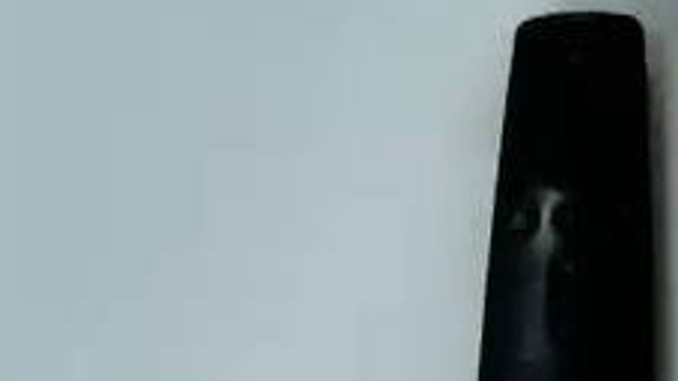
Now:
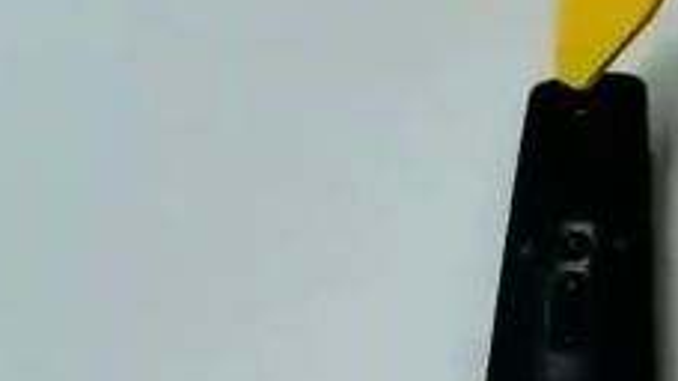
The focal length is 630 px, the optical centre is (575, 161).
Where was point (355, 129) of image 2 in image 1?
[313, 96]
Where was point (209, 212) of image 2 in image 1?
[170, 213]
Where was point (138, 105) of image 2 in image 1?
[76, 95]
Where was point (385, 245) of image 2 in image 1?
[365, 232]
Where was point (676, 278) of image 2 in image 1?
out of view
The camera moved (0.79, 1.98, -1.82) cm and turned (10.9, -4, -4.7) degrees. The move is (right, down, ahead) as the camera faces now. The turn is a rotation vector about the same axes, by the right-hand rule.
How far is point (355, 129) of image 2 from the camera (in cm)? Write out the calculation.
Same point in image 1: (313, 96)
Lens distortion: too large to triangulate
Estimated depth ≈ 20.3 cm
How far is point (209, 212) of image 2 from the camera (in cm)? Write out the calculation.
Same point in image 1: (170, 213)
Lens distortion: too large to triangulate
Estimated depth ≈ 18.0 cm
